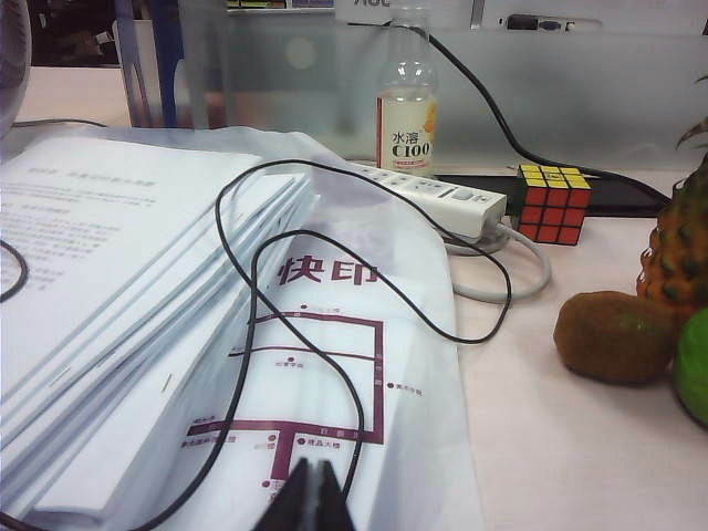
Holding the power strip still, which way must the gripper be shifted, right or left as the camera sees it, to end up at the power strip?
right

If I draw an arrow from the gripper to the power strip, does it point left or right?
right

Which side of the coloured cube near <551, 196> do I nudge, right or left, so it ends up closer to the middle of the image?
right

